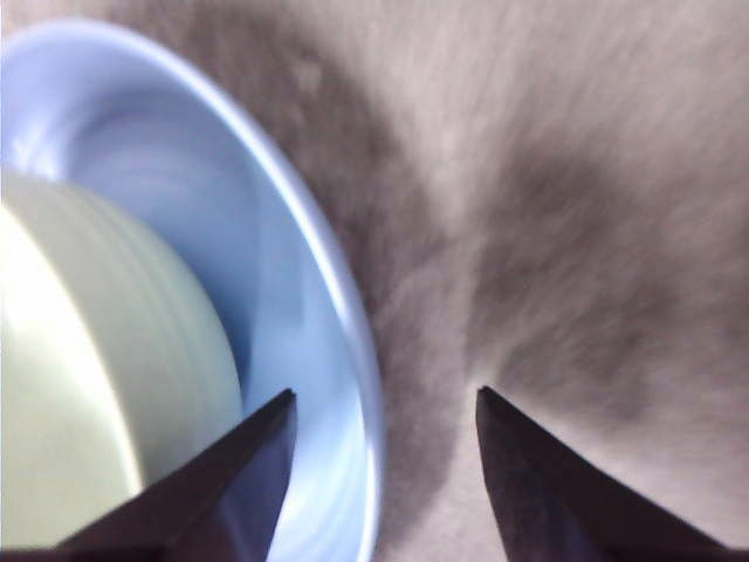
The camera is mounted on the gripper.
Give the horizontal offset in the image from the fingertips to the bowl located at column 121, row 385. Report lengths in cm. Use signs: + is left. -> 5.0
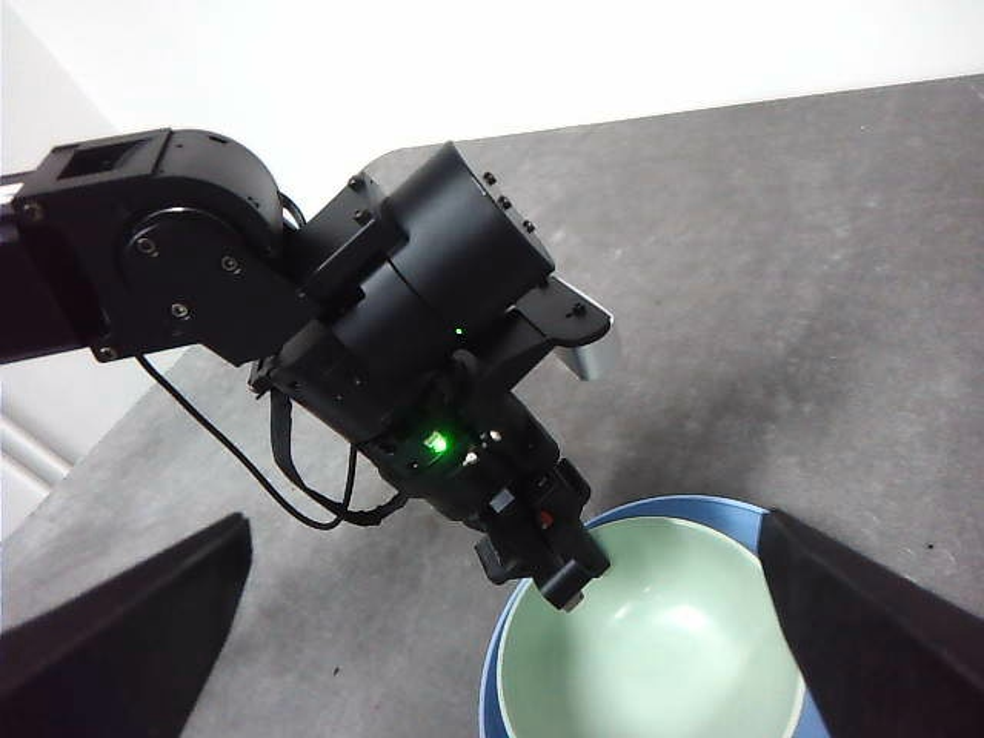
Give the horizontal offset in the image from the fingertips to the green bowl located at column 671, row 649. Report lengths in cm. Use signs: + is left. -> -8.2
